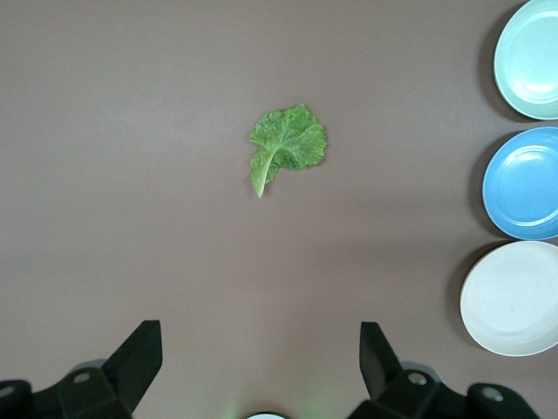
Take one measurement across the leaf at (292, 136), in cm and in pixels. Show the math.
Real span ≈ 13.7 cm
Opposite edges: (250, 162), (318, 122)
Span in pixels = sqrt((318 - 250)^2 + (162 - 122)^2) = 79 px
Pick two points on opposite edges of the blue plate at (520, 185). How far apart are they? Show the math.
Real span ≈ 18.5 cm
Opposite edges: (520, 133), (520, 238)
Span in pixels = 238 - 133 = 105 px
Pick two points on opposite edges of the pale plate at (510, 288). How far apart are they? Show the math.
Real span ≈ 21.5 cm
Opposite edges: (509, 244), (509, 355)
Span in pixels = 355 - 244 = 111 px
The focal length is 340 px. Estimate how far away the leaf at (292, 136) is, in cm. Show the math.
Distance from the camera = focal length * real span / span in pixels = 340 * 13.7 / 79 = 59.0 cm
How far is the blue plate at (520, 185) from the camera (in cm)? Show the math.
Distance from the camera = focal length * real span / span in pixels = 340 * 18.5 / 105 = 59.9 cm
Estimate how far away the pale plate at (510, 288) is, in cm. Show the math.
Distance from the camera = focal length * real span / span in pixels = 340 * 21.5 / 111 = 65.9 cm
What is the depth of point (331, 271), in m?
0.64
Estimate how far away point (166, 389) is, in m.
0.69
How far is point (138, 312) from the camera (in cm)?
65.9
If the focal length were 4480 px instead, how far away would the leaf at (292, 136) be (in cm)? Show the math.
Distance from the camera = focal length * real span / span in pixels = 4480 * 13.7 / 79 = 776.9 cm
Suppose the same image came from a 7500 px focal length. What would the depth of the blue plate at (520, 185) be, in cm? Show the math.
Distance from the camera = focal length * real span / span in pixels = 7500 * 18.5 / 105 = 1321.4 cm
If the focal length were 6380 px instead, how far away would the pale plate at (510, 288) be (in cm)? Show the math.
Distance from the camera = focal length * real span / span in pixels = 6380 * 21.5 / 111 = 1235.8 cm
